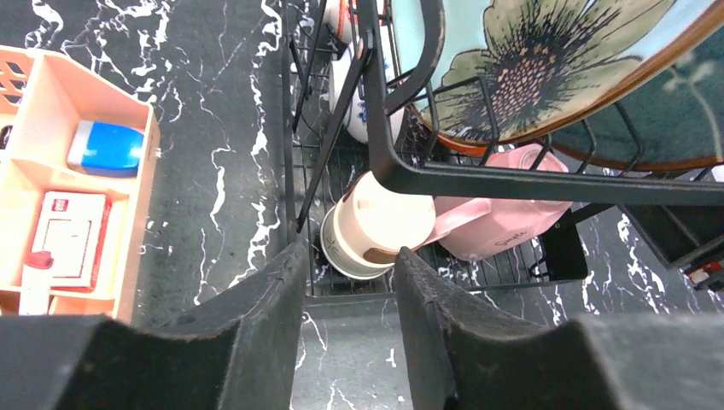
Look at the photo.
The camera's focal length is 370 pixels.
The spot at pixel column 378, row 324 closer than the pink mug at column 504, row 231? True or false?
False.
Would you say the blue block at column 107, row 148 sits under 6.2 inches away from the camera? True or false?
False.
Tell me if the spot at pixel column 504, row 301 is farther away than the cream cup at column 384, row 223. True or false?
True.
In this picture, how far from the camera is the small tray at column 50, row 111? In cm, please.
~26.8 centimetres.
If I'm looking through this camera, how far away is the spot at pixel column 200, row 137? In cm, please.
~35.9 centimetres.
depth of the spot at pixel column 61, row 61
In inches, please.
~10.3 inches.
